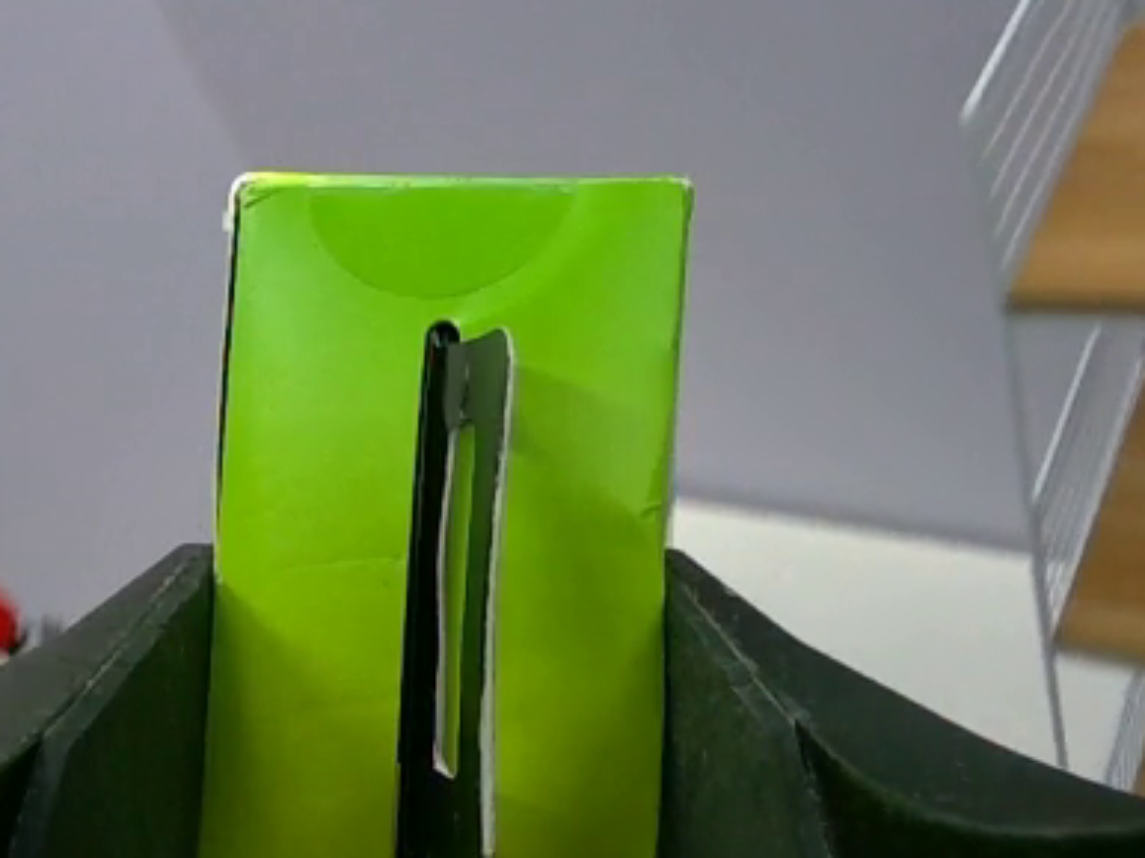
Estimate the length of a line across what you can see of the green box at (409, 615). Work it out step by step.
Actual size ~ 4.7 cm
Edge pixels: (218, 608), (660, 625)
Size in pixels = sqrt((660 - 218)**2 + (625 - 608)**2) = 442 px
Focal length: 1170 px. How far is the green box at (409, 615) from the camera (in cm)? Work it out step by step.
Distance = focal length * actual size / size in pixels = 1170 * 4.7 / 442 = 12.4 cm
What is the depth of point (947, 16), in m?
0.57
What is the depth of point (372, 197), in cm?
12.6
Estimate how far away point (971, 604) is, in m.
0.78
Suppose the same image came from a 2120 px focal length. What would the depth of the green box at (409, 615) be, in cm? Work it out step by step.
Distance = focal length * actual size / size in pixels = 2120 * 4.7 / 442 = 22.5 cm
